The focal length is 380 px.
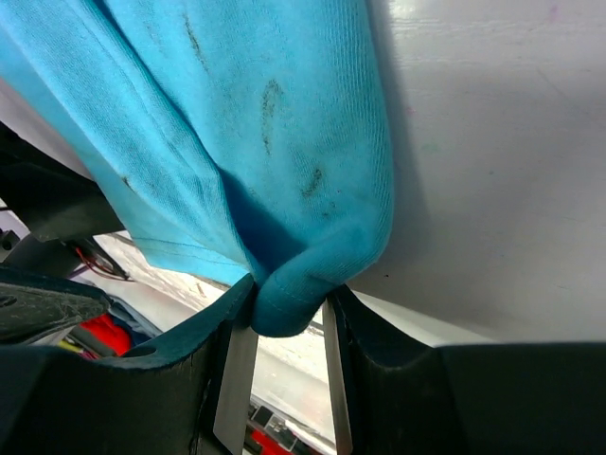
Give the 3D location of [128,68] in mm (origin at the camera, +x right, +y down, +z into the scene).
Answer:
(-51, -47, 108)

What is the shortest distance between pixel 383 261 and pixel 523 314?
43 mm

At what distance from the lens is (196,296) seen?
311mm

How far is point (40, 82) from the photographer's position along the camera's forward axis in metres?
0.157

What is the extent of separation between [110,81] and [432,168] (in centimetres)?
9.9

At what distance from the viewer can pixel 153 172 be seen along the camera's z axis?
0.134 m

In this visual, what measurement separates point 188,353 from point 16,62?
15.6cm

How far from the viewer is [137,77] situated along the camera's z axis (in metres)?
0.109

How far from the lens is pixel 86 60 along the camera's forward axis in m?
0.111

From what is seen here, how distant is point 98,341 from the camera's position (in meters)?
0.734

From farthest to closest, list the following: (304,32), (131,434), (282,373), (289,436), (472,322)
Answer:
(289,436), (282,373), (472,322), (304,32), (131,434)

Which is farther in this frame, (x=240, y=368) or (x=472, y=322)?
(x=472, y=322)

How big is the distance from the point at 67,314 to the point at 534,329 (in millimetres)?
196

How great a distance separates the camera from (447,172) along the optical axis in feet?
0.283

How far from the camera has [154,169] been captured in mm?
133

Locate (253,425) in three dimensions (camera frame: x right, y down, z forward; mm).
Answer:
(-98, 371, 708)

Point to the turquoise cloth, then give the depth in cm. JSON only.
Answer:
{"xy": [294, 284], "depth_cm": 12.3}

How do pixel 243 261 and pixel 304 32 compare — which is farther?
pixel 243 261
